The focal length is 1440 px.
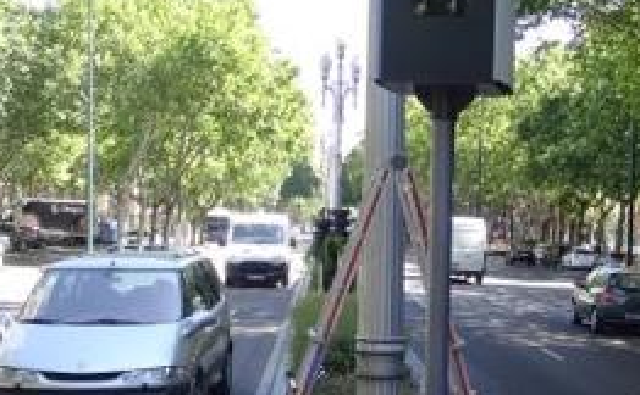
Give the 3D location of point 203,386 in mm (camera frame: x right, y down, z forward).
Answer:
(-1061, 1739, 13262)

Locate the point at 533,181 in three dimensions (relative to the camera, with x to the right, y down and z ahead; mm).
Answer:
(11061, -842, 74063)

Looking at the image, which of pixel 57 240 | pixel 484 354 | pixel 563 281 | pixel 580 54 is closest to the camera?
pixel 484 354

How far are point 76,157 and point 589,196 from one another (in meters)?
28.5

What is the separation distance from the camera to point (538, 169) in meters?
71.2

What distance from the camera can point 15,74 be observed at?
60.8m

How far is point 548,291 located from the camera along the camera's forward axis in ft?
164

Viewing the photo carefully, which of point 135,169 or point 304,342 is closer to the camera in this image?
point 304,342

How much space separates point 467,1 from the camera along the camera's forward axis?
6.13 metres

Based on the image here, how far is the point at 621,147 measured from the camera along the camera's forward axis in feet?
203

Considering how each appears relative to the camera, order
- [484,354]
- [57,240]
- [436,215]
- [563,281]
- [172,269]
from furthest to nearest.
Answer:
[57,240] → [563,281] → [484,354] → [172,269] → [436,215]

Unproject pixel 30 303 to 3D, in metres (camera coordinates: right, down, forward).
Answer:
(-2.60, 0.97, 13.23)

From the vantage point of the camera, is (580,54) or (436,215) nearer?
(436,215)

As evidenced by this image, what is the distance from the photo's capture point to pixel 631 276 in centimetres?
2934

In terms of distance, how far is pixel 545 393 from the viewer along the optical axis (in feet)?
57.5

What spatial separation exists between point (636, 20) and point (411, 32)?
30871mm

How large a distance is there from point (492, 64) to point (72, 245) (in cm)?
6767

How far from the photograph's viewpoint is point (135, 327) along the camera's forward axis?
491 inches

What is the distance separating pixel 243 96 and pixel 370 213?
6166 cm

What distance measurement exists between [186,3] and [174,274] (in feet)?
188

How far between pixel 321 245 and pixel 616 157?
3805 cm

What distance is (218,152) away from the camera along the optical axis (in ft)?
259
